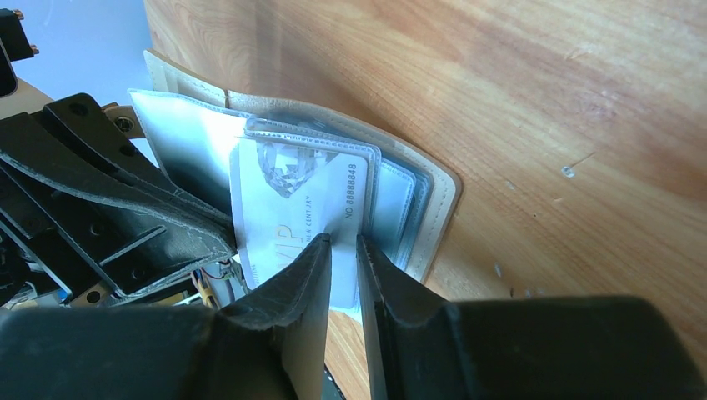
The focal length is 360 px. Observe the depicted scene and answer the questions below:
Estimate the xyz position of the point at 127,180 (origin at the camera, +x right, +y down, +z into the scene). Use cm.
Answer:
(-10.4, -0.8, 16.7)

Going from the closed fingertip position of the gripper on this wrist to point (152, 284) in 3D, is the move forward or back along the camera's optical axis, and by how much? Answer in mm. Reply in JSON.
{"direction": "forward", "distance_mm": 29}

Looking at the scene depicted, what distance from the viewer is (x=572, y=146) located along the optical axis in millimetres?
83

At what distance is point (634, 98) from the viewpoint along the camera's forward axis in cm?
7.1

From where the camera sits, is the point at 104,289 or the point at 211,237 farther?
the point at 104,289

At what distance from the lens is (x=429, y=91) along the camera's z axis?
11.4 cm

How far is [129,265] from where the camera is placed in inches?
7.24

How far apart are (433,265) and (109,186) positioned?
14.6cm

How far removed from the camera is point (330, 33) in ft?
0.489

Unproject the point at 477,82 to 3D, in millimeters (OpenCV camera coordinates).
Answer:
(35, -32, 99)

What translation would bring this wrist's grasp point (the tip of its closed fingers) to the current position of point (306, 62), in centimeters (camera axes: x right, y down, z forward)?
(-1.5, -8.3, 2.2)

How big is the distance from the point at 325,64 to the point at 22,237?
0.545 feet

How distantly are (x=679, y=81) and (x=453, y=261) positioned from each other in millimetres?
80

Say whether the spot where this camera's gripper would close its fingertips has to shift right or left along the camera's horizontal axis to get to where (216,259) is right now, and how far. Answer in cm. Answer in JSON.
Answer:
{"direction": "left", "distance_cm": 5.3}

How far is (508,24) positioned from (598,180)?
1.68 inches

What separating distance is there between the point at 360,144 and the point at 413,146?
0.77 inches

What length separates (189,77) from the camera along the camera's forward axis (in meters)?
0.152

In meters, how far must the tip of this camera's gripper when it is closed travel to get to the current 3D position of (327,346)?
0.152

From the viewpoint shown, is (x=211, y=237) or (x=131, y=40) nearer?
(x=211, y=237)

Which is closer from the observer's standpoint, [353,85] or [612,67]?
[612,67]

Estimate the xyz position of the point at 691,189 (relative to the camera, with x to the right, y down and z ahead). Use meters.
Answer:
(0.065, -0.002, 0.067)

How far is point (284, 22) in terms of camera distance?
0.583 feet

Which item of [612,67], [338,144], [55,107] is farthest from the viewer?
[55,107]

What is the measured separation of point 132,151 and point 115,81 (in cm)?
50.4

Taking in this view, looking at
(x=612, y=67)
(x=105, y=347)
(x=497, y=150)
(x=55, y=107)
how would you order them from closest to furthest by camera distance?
(x=105, y=347)
(x=612, y=67)
(x=497, y=150)
(x=55, y=107)

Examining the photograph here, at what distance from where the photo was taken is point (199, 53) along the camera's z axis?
324 mm

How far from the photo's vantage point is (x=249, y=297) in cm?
8.1
